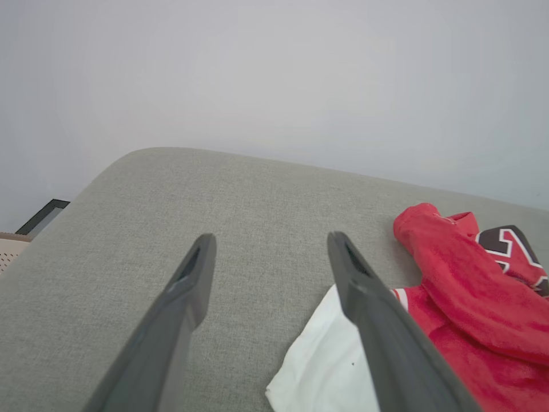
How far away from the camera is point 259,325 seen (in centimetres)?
24.1

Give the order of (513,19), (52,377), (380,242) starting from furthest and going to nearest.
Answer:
1. (513,19)
2. (380,242)
3. (52,377)

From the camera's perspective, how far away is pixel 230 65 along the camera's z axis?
522mm

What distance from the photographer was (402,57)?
1.639 feet

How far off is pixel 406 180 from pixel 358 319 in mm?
657

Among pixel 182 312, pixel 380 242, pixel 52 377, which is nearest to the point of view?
pixel 182 312

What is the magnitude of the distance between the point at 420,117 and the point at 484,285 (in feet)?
1.390

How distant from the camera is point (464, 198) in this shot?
18.10 inches

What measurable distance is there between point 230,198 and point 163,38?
35.1cm

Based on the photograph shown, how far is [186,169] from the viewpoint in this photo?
0.431 m

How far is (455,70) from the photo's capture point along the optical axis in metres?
0.507

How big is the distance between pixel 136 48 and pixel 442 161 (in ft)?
2.214

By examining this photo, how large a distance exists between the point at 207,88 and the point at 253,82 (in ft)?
0.305

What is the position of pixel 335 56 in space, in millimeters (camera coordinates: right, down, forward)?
(112, -273, 504)

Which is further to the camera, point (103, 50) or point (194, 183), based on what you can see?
point (103, 50)

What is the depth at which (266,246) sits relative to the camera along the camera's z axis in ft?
1.016

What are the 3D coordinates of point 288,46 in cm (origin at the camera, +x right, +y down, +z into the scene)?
(2.5, -28.8, 49.6)

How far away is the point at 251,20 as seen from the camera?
1.555ft

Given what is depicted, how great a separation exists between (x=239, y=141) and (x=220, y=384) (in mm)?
497

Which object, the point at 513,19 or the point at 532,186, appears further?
the point at 532,186

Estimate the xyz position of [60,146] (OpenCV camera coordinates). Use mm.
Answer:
(-510, -142, 649)

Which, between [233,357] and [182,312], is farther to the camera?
[233,357]

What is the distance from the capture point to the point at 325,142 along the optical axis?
61.2 centimetres
